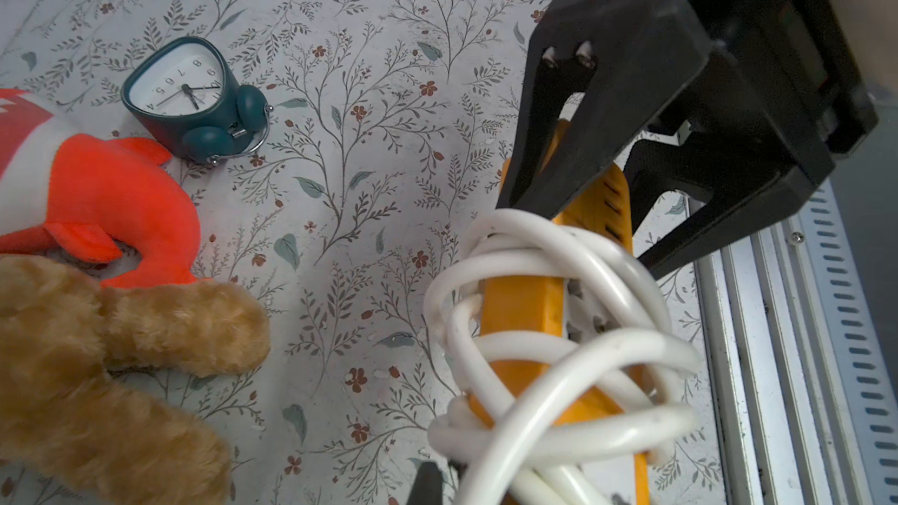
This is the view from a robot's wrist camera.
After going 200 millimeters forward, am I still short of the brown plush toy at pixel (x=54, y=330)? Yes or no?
No

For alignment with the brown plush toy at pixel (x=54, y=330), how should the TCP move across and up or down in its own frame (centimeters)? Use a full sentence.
In the end effector's frame, pointing the fingers straight at the brown plush toy at pixel (x=54, y=330) calls for a shift of 21.7 centimeters left and 2.5 centimeters down.

